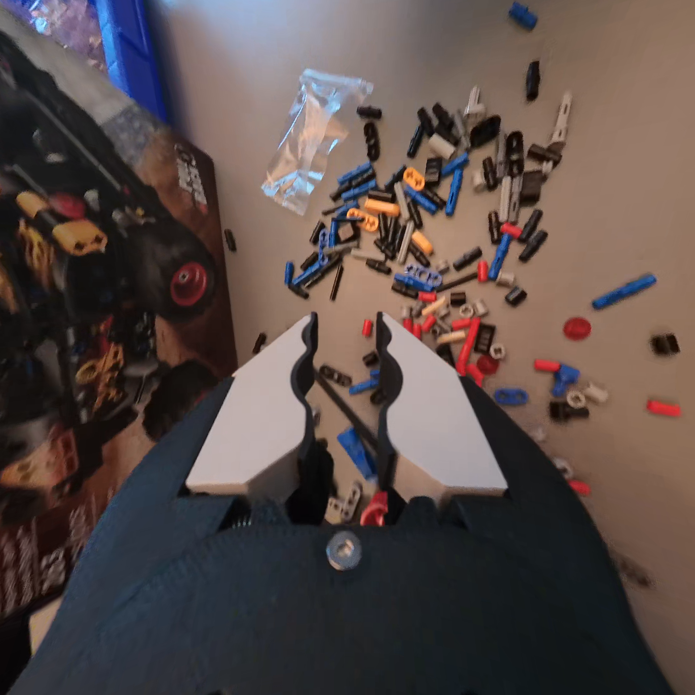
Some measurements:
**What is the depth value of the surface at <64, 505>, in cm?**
approximately 12.6 centimeters

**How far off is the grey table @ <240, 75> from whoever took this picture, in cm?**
approximately 22.9 centimeters

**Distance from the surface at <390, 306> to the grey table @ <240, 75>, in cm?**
approximately 22.2 centimeters

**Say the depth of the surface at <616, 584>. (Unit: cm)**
approximately 4.9 centimeters

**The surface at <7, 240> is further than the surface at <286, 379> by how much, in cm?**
approximately 2.9 centimeters

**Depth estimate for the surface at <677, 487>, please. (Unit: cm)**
approximately 13.2 centimeters

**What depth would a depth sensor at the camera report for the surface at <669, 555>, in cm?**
approximately 13.3 centimeters

